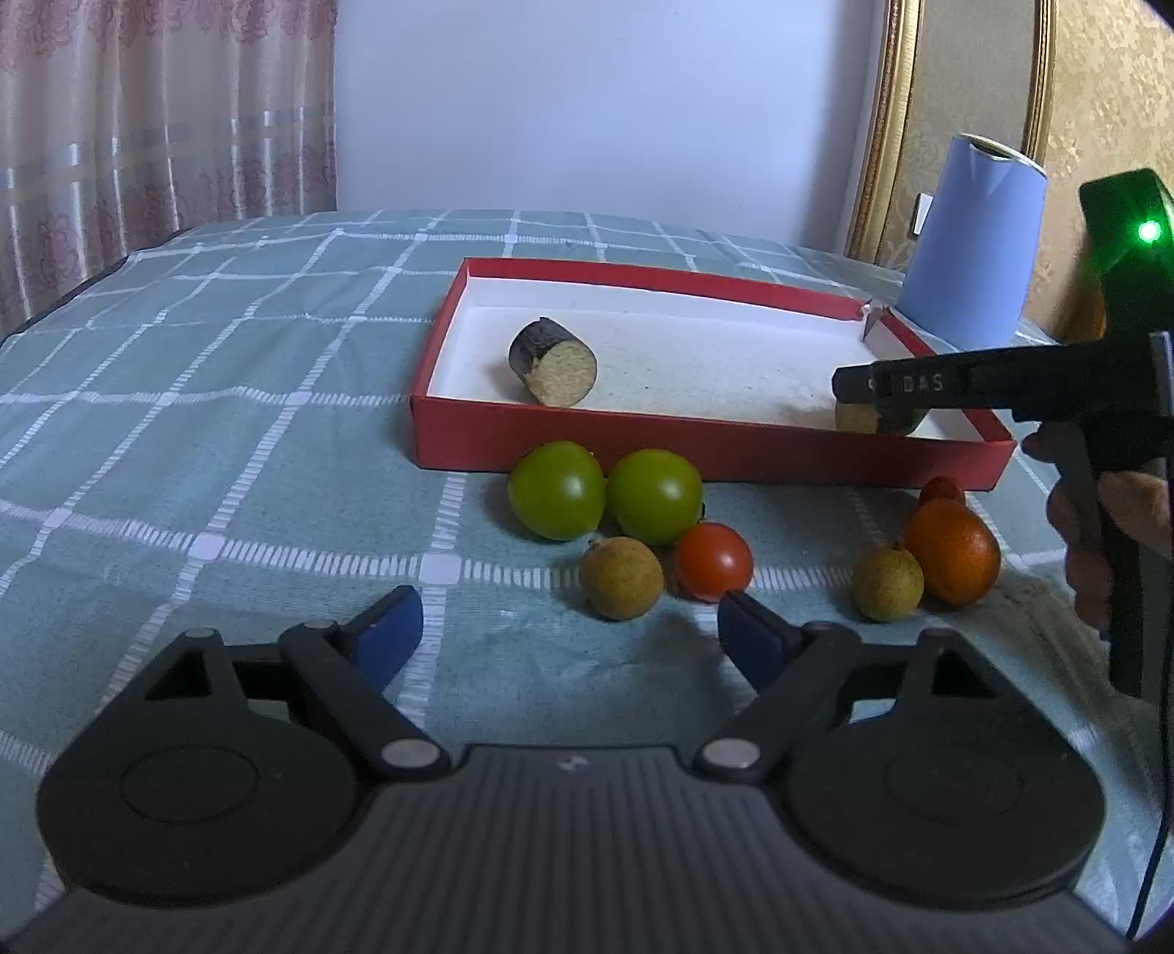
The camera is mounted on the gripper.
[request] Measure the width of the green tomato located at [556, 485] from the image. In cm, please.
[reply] 3.2 cm
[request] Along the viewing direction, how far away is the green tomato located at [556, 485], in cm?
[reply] 17.8 cm
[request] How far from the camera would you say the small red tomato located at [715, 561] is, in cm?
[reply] 16.7 cm
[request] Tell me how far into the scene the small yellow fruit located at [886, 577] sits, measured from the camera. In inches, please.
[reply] 6.4 in
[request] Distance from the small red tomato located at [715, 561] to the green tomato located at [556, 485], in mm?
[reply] 57 mm
